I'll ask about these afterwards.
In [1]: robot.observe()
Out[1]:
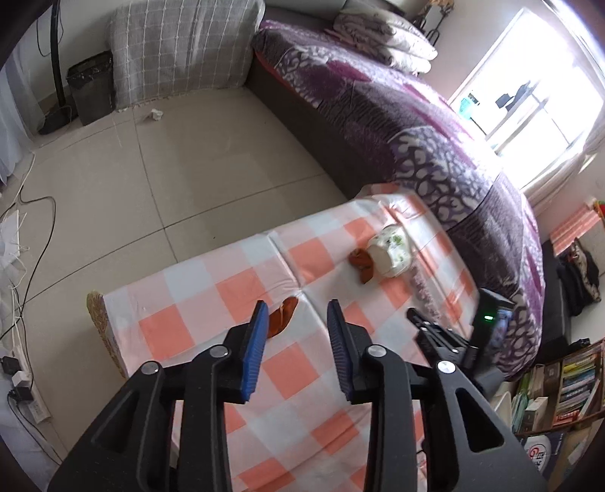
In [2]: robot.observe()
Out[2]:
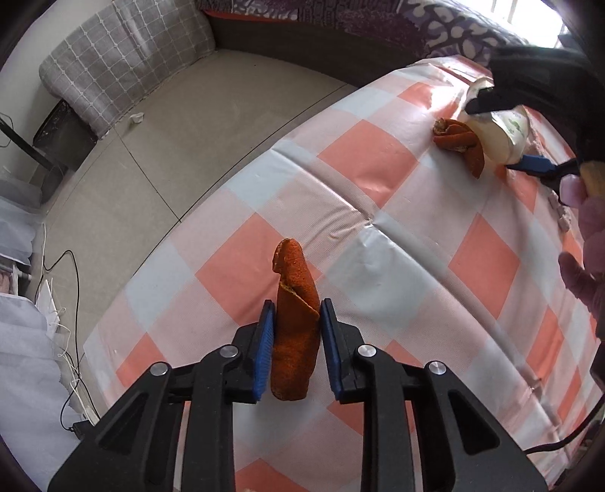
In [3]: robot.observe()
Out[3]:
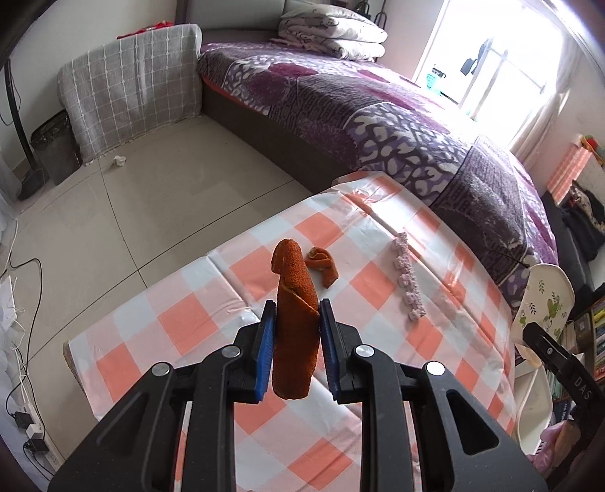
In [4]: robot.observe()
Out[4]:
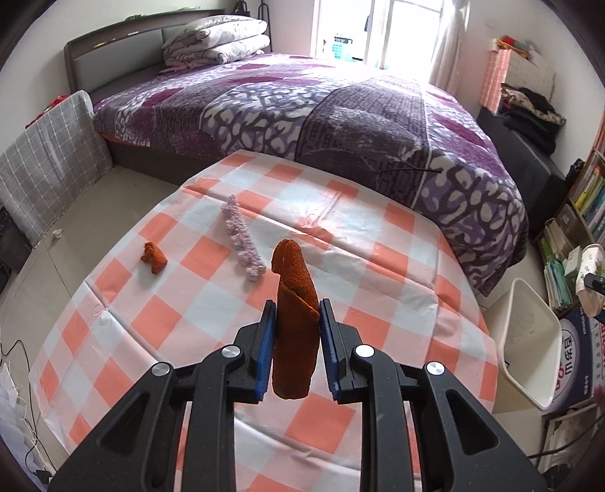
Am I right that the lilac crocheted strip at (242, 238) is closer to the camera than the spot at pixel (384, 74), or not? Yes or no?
Yes.

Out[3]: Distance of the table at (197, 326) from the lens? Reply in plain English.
I'd say 23.5 cm.

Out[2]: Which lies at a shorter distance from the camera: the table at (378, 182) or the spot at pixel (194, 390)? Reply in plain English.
The spot at pixel (194, 390) is nearer the lens.

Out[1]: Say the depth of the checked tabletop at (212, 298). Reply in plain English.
That's 26.4 cm.

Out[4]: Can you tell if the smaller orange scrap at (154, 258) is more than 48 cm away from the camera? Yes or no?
No.

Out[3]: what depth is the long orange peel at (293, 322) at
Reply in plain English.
Close to 10.8 cm.

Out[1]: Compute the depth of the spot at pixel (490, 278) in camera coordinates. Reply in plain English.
I'd estimate 44.8 cm.

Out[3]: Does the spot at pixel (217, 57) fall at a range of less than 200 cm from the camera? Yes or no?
Yes.

